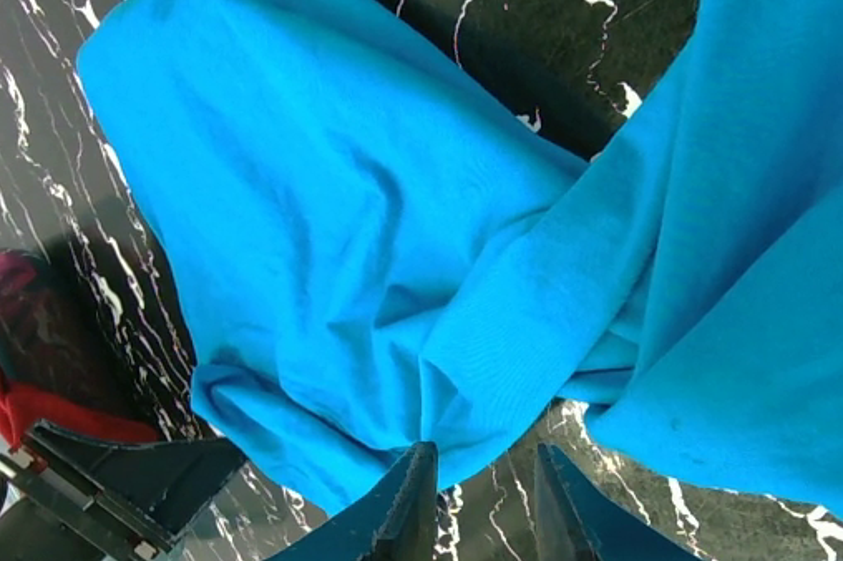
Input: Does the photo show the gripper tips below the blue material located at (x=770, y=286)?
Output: Yes.
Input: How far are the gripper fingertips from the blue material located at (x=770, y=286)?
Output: That's about 7.4cm.
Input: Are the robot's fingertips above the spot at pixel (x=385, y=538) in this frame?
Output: Yes.
